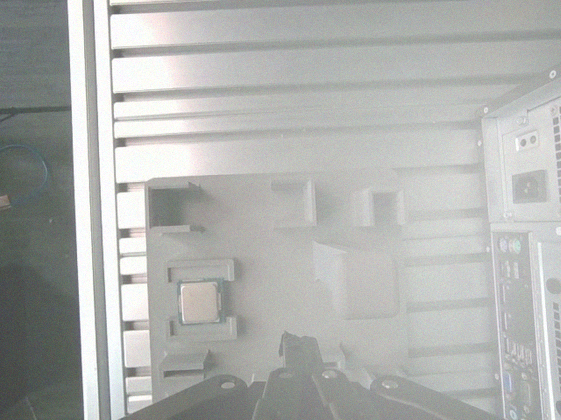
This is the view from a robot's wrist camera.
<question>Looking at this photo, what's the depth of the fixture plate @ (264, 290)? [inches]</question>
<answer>11.6 inches</answer>
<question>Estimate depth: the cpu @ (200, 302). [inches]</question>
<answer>11.0 inches</answer>
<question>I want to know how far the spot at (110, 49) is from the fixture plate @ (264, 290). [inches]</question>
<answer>10.0 inches</answer>
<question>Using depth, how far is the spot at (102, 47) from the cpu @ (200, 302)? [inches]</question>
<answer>9.4 inches</answer>
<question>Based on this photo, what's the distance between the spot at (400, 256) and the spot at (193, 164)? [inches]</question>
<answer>7.7 inches</answer>
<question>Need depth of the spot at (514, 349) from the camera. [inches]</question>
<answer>10.7 inches</answer>
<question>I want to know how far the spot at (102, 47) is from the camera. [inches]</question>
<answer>12.0 inches</answer>
